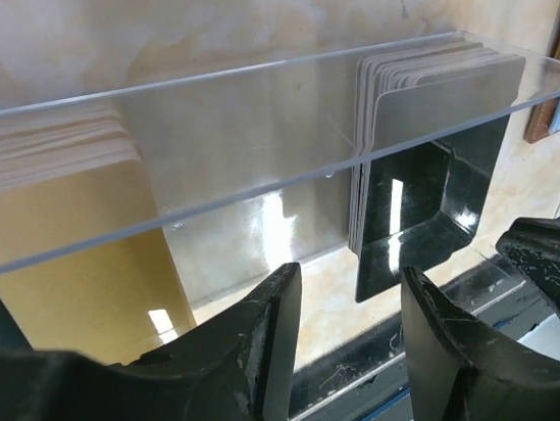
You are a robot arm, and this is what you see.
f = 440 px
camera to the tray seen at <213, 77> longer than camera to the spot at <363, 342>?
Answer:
No.
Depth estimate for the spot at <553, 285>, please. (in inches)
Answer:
Close to 5.2 in.
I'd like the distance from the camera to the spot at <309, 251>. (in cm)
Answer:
It's roughly 19.7 cm from the lens.
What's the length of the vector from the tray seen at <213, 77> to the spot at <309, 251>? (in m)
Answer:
The distance is about 0.090 m.
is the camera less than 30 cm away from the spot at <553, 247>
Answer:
Yes.
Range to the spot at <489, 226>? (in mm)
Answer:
Somewhere near 269 mm.
